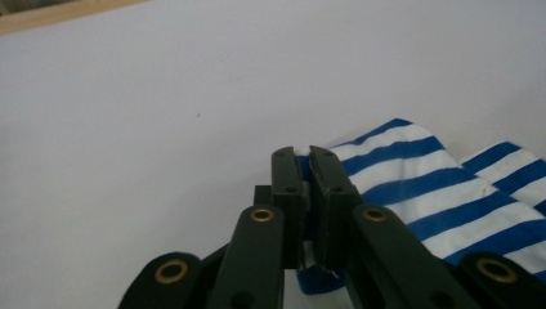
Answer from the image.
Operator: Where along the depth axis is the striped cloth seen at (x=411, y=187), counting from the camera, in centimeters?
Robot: Approx. 15.4 centimeters
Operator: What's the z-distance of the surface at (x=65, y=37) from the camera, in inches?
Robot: Approx. 10.4 inches
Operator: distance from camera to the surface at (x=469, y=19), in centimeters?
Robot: Approx. 30.0 centimeters
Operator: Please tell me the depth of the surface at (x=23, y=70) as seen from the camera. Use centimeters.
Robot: Approx. 23.4 centimeters
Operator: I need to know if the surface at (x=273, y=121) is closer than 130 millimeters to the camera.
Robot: No
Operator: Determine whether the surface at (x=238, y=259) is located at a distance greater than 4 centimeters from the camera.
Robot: Yes
